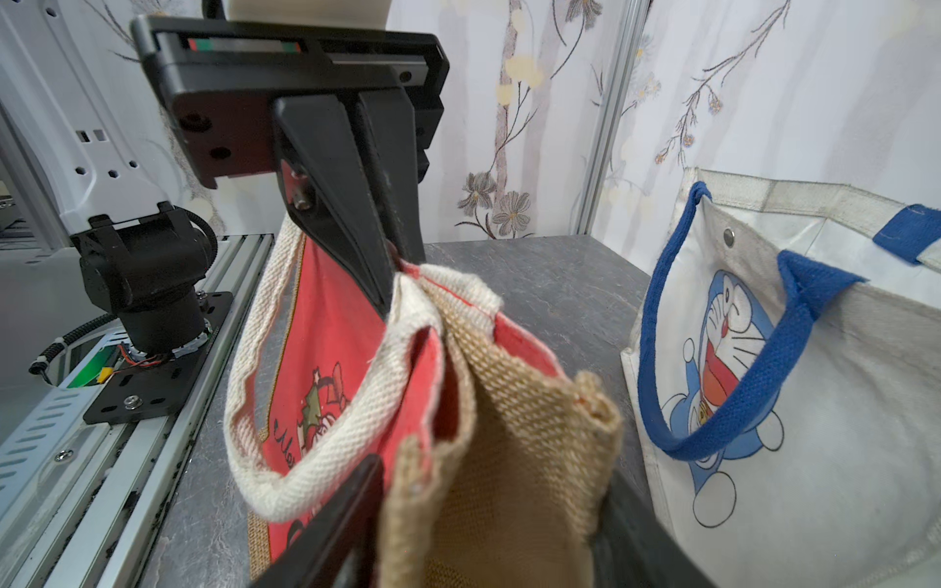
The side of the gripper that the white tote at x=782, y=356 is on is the right.
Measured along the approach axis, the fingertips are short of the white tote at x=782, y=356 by 7.0 centimeters.
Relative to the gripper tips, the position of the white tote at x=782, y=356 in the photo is higher.
